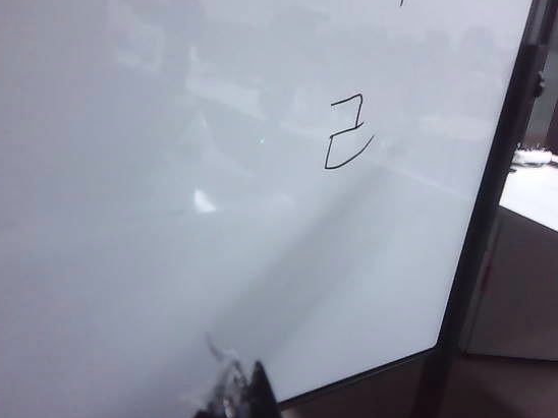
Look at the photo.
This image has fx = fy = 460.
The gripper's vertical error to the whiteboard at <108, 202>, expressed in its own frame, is 0.114 m down.
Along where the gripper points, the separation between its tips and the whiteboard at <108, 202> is 0.268 m.
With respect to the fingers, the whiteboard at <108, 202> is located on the left.
